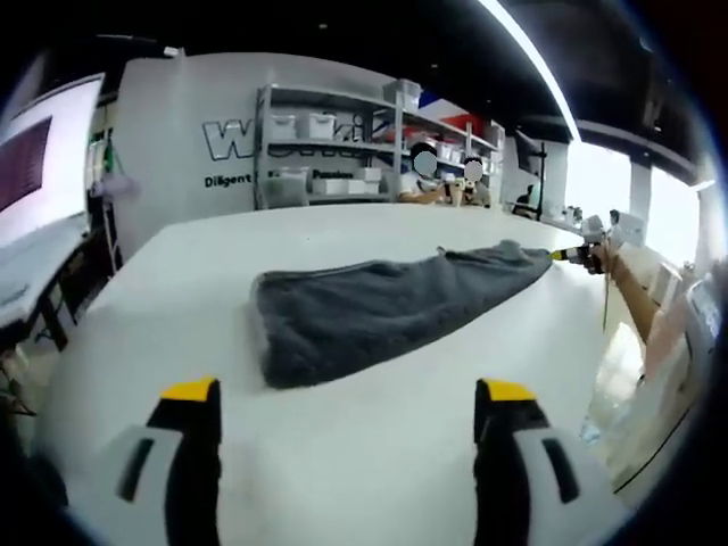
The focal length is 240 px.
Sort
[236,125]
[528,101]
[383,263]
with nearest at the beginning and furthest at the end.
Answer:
[383,263], [236,125], [528,101]

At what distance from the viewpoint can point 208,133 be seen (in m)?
1.840

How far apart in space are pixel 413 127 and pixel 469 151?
98.6 cm

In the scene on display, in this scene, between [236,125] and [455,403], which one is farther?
[236,125]

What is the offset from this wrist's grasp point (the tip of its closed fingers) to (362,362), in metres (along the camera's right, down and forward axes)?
(0.006, 0.027, 0.074)

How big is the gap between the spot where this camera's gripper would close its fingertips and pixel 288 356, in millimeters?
73

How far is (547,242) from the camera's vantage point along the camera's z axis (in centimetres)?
76.3

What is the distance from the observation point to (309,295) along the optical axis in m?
0.265

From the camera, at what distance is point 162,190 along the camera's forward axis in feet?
5.618

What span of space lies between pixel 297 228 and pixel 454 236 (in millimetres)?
474

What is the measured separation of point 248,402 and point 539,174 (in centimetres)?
254.0

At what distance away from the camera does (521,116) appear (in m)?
3.470

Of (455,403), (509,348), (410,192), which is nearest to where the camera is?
(455,403)

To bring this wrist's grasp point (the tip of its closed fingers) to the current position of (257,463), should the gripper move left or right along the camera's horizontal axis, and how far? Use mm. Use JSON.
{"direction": "left", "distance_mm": 61}

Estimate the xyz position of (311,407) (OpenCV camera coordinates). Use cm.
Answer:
(-3.5, 10.0, 15.6)

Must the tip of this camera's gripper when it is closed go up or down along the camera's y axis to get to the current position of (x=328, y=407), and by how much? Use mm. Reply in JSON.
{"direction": "down", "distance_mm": 49}

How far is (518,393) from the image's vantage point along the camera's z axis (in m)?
0.079

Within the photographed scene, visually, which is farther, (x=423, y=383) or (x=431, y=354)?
(x=431, y=354)

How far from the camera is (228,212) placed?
230.4 centimetres

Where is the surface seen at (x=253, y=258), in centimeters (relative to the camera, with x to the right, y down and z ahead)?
(-20.4, -2.9, 43.5)

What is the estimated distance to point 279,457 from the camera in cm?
11.3

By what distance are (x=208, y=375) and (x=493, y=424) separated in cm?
21.2

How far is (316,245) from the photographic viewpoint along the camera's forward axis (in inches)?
20.78

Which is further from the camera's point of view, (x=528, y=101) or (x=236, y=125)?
(x=528, y=101)

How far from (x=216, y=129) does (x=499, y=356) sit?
285.5cm

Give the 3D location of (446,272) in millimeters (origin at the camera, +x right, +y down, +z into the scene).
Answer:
(133, -2, 342)

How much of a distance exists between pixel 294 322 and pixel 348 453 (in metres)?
0.129
